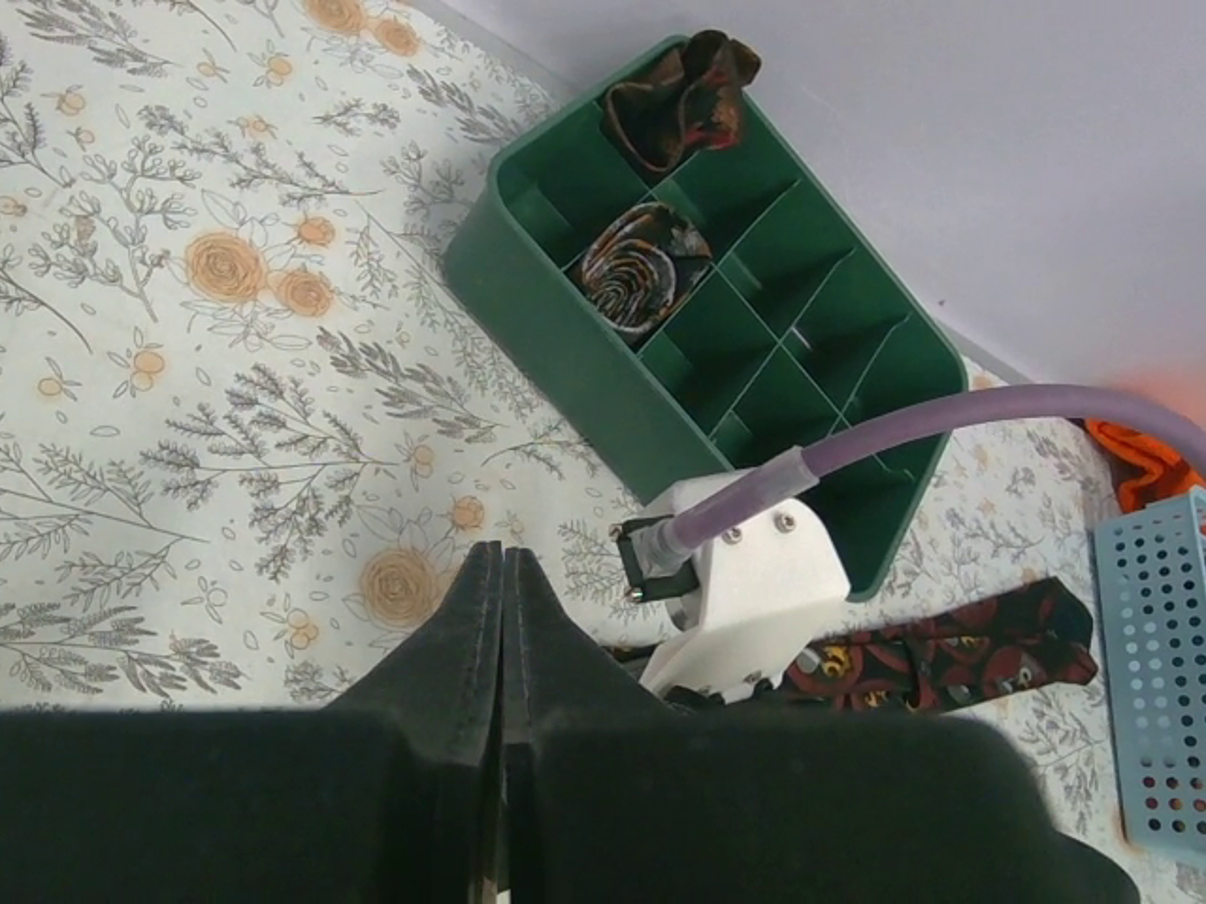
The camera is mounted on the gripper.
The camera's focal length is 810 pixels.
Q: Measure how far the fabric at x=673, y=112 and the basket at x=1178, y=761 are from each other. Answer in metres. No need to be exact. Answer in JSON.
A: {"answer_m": 0.60}
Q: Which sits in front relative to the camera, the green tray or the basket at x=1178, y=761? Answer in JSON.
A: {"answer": "green tray"}
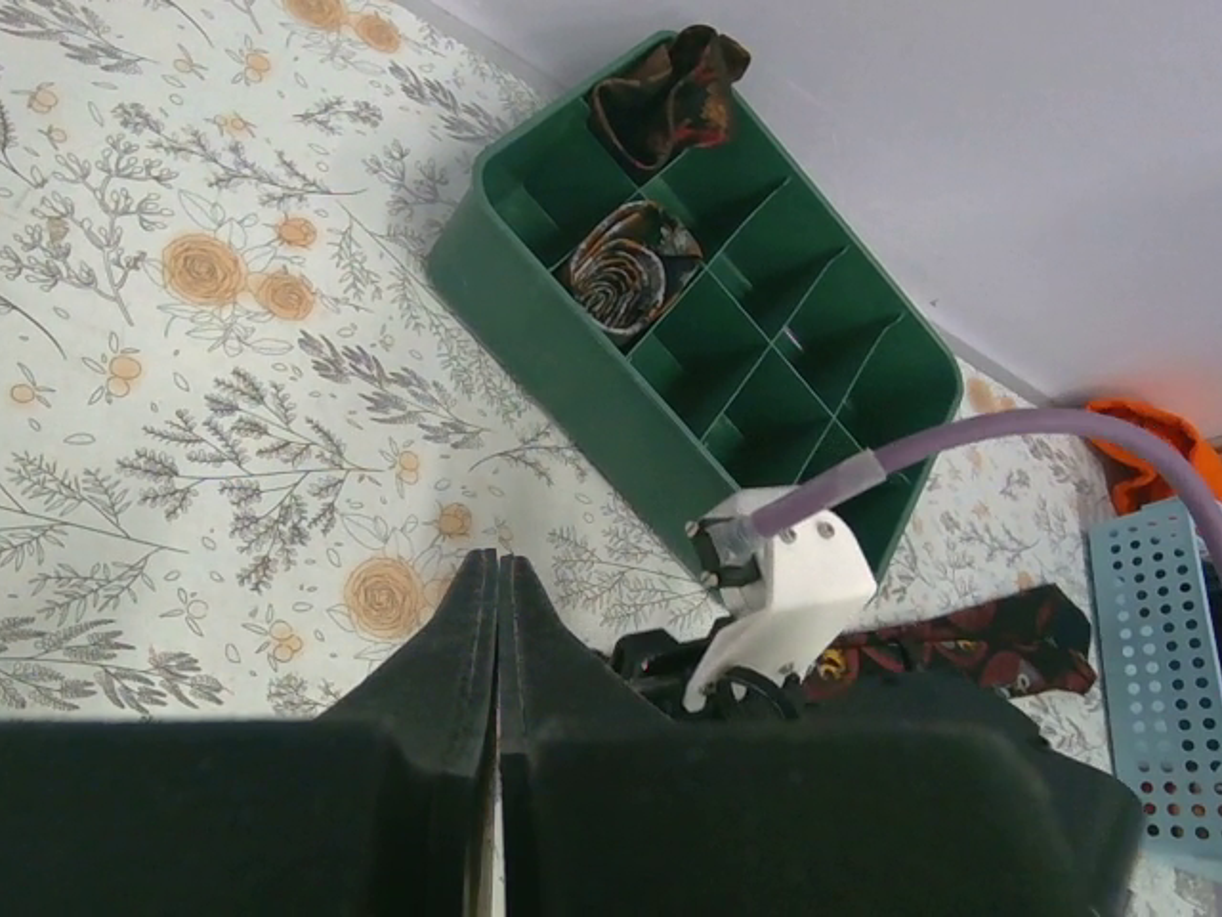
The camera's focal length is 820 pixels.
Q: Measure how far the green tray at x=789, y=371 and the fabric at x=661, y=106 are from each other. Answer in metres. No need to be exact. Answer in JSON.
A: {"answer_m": 0.17}
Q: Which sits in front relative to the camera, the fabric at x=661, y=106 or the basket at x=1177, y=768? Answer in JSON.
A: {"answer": "fabric"}
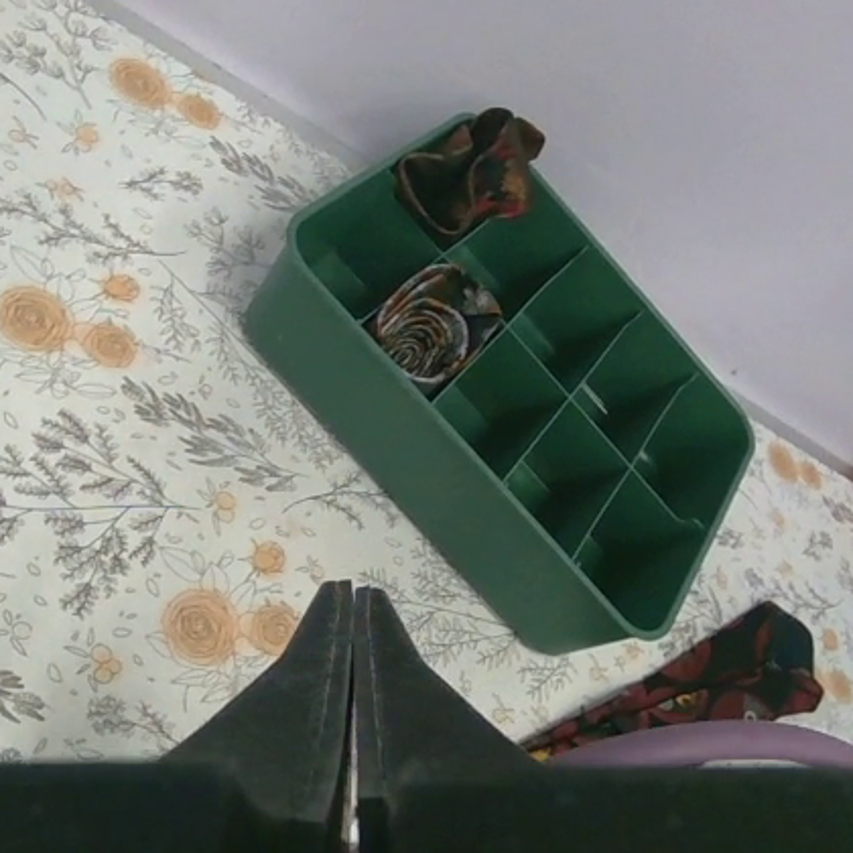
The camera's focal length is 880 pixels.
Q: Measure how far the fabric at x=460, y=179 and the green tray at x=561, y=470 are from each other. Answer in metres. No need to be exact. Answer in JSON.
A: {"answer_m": 0.20}
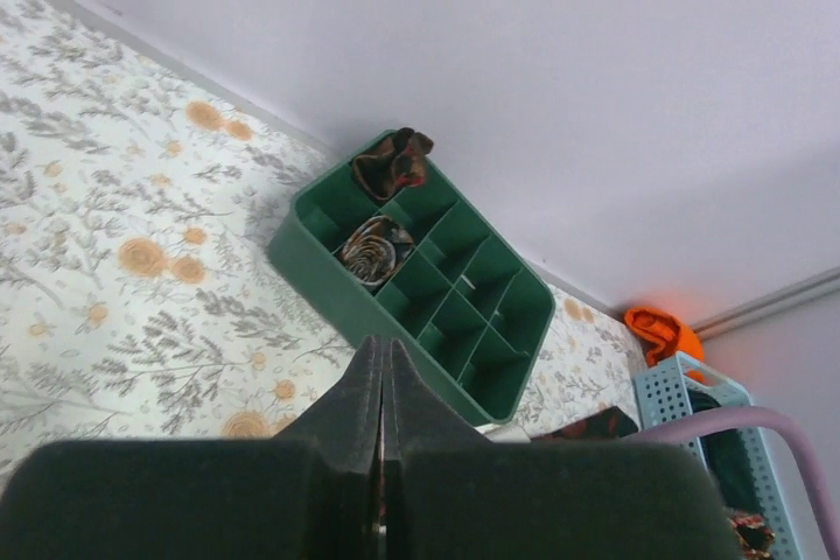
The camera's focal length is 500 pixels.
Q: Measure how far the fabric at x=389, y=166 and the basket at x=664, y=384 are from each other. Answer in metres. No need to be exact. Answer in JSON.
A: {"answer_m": 0.56}
